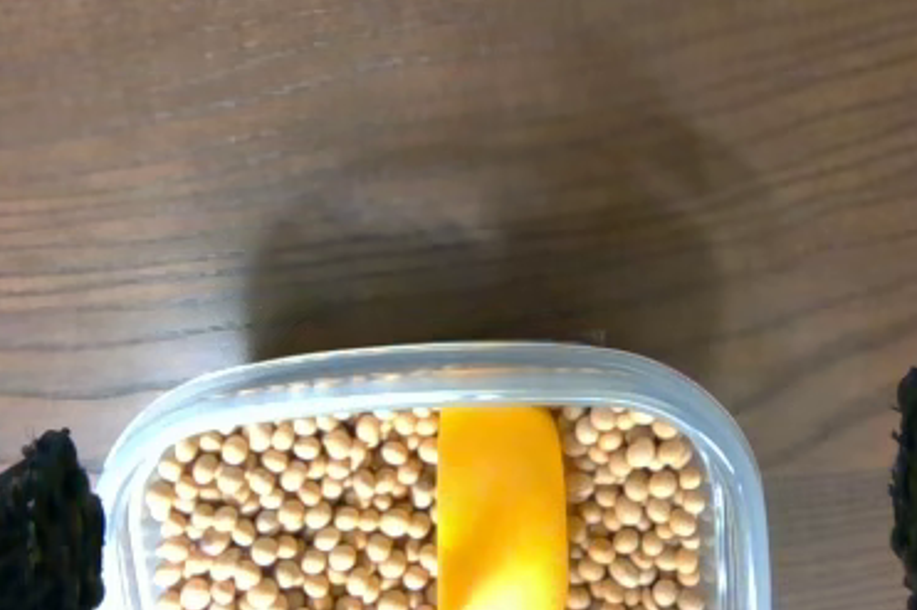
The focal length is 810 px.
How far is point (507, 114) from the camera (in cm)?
24.3
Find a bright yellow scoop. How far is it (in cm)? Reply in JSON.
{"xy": [502, 467], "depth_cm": 18.9}
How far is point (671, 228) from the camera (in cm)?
24.8
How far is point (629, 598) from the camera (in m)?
0.205
